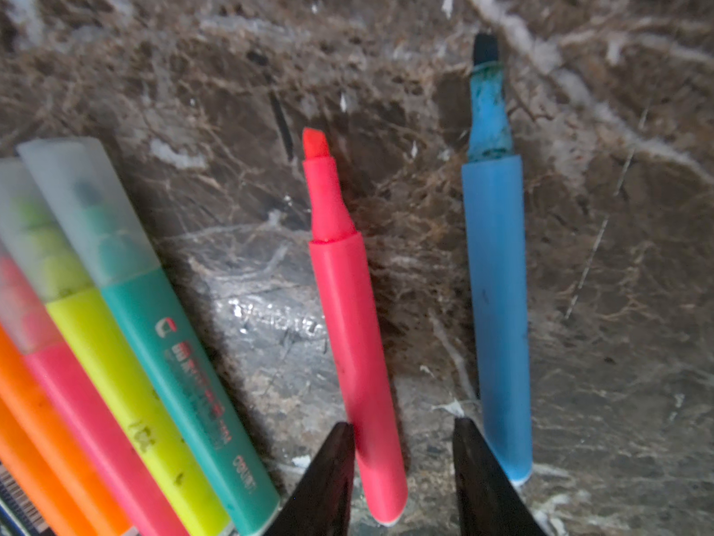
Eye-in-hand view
Query: Would you say the red pen at pixel [356, 324] is left or right of the gripper?
Result: It's left for the red pen at pixel [356, 324].
Query: For pointing straight at the red pen at pixel [356, 324], is the needed shift up or down in the camera frame?
Result: Move up in the image.
Query: How far must the arm move sideways so the gripper is aligned with the capped pens? Give it in inches. A rough figure will do.
Result: My estimate is 4 inches left.
Query: How far apart sideways are the gripper tips and the uncapped blue pen at pixel [498, 302], and in what direction? Give it in inches. A rough figure will do.
Result: 1 inch right to line up with the uncapped blue pen at pixel [498, 302].
